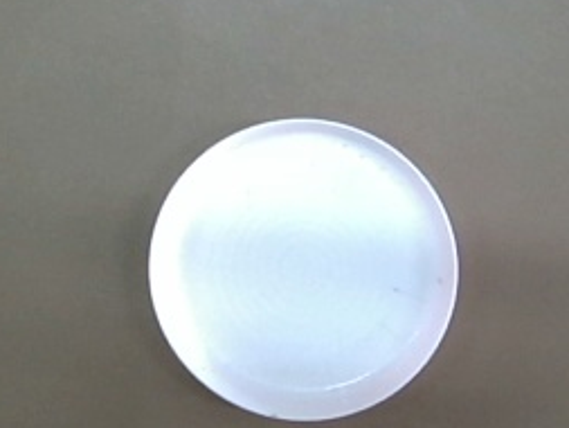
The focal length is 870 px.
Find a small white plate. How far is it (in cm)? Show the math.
Pixel: (302, 248)
Opposite edges: (149, 270), (457, 270)
Span in pixels = 457 - 149 = 308 px
Actual span ≈ 18.6 cm
Depth = focal length × actual span / span in pixels = 870 × 18.6 / 308 = 52.5 cm
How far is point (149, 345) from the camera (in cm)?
55.4
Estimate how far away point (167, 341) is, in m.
0.53
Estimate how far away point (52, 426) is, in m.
0.57
